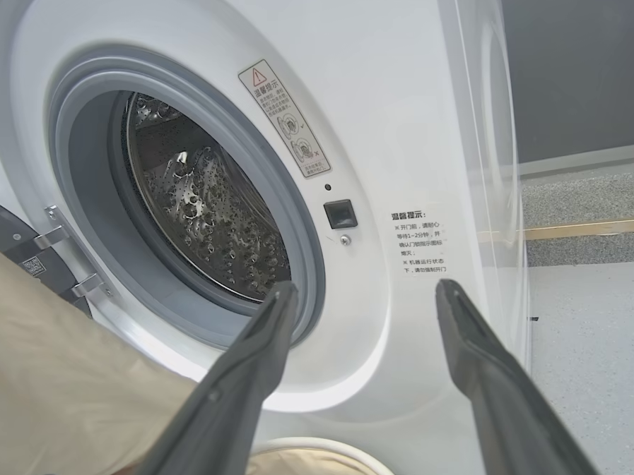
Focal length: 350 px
> Say the depth of the spot at (167, 334).
A) 145.3 cm
B) 31.6 cm
C) 87.4 cm
D) 52.5 cm
D) 52.5 cm
> what depth is the spot at (600, 90) at
A) 21.9 cm
B) 43.4 cm
C) 11.1 cm
D) 85.9 cm
D) 85.9 cm
> For this image, determine the depth of the spot at (3, 173).
A) 22.9 cm
B) 88.5 cm
C) 11.6 cm
D) 45.0 cm
D) 45.0 cm
> Please report the distance between the lens and the spot at (584, 163).
A) 51.0 cm
B) 92.5 cm
B) 92.5 cm
> distance camera the spot at (354, 464)
A) 38.4 cm
B) 19.1 cm
C) 155.3 cm
D) 77.2 cm
A) 38.4 cm
> Check: the spot at (409, 306) nearer than 17 cm to camera?
A) Yes
B) No
B) No
> what's the real distance the spot at (3, 173) to the spot at (160, 288)
A) 22.1 cm
B) 50.3 cm
C) 33.4 cm
D) 76.0 cm
A) 22.1 cm
